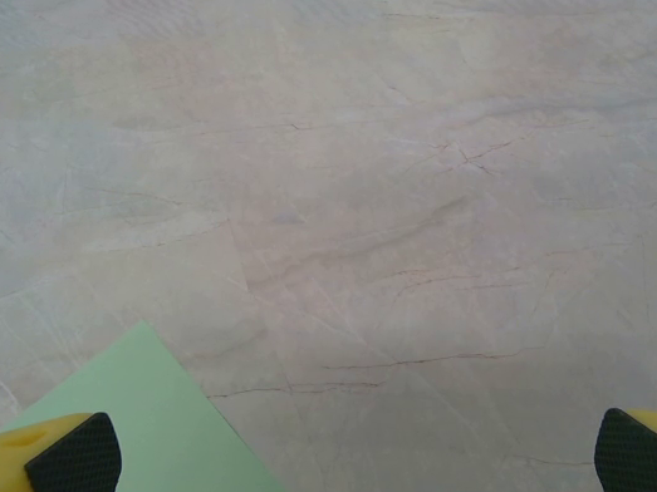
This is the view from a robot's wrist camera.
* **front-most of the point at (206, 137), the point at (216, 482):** point at (216, 482)
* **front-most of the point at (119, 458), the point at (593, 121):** point at (119, 458)
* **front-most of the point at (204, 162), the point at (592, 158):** point at (592, 158)
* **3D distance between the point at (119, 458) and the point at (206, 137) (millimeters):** 188
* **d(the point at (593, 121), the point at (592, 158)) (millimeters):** 25
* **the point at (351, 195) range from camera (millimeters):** 215
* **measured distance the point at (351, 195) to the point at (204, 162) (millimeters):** 79
